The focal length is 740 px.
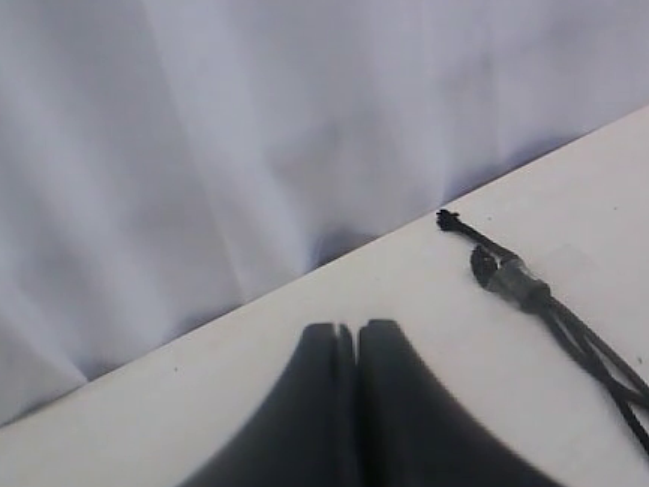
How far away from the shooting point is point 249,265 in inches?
23.00

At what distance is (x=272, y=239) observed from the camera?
1.902ft

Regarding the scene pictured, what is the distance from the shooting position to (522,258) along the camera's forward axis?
569 millimetres

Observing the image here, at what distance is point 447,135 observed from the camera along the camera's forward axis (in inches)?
23.84

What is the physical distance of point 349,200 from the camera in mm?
599

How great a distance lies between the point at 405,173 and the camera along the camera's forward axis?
607mm

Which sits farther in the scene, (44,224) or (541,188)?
(541,188)

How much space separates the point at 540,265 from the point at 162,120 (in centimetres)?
30.0

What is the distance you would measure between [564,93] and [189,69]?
34.0 cm

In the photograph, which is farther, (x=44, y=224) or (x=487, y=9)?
(x=487, y=9)

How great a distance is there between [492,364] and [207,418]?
20.1 centimetres

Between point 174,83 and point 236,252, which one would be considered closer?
point 174,83

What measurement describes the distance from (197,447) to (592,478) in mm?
254

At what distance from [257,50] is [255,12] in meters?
0.03

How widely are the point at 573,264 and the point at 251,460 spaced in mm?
521

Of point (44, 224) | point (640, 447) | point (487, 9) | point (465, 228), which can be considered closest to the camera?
point (640, 447)

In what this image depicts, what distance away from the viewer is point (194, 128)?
0.50 meters

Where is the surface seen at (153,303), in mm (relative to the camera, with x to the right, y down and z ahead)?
(-129, 45, 566)

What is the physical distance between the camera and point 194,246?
55.2 centimetres

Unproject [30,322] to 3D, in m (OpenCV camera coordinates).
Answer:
(-0.201, 0.054, 0.518)

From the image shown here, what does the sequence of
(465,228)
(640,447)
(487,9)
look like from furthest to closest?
(465,228) > (487,9) > (640,447)

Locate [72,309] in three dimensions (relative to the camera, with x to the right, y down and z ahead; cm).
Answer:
(-17.9, 4.7, 53.7)

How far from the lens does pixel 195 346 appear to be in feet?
1.90
